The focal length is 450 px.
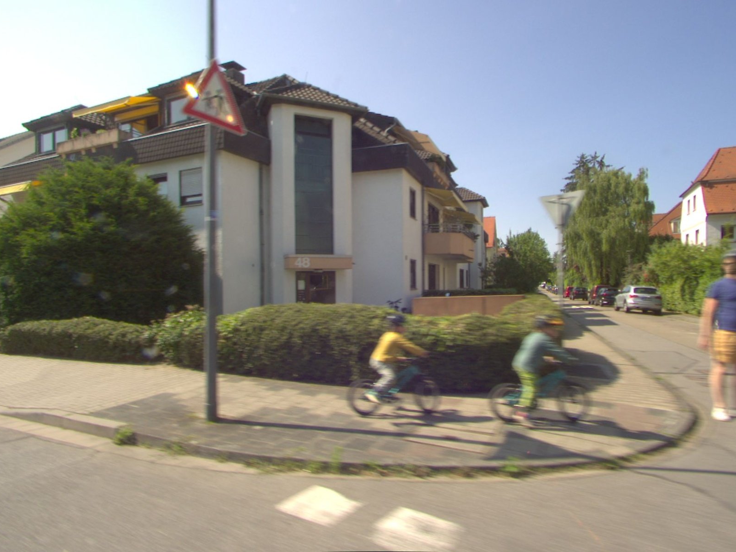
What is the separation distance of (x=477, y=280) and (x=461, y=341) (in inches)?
1180

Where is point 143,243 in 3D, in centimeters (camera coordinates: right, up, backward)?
(-556, 79, -1135)

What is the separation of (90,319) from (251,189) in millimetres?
7830

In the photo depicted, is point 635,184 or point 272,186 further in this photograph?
point 635,184

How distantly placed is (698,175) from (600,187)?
8654 mm

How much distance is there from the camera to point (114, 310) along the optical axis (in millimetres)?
10770

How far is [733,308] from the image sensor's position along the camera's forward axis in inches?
199

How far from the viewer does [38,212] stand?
11.0 m

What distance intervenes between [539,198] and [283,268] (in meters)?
9.71

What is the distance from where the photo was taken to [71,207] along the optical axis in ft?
36.6

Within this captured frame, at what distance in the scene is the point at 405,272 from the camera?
1727 centimetres

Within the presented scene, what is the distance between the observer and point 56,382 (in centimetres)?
744

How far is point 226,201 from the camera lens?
14768 millimetres

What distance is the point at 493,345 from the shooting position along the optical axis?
575cm

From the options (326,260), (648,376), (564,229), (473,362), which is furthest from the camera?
(326,260)

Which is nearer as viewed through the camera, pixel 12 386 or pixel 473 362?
pixel 473 362

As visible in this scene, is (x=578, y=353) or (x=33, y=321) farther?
(x=33, y=321)

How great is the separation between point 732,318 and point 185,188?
1509 cm

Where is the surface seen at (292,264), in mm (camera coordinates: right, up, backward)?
(-2531, 380, -15231)

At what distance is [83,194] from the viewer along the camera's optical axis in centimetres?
1103

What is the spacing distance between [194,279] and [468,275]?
25.5 m

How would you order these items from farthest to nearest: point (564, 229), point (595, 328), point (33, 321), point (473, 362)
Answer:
point (595, 328)
point (33, 321)
point (564, 229)
point (473, 362)

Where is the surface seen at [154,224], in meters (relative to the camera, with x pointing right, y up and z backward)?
(-5.56, 1.29, -11.91)
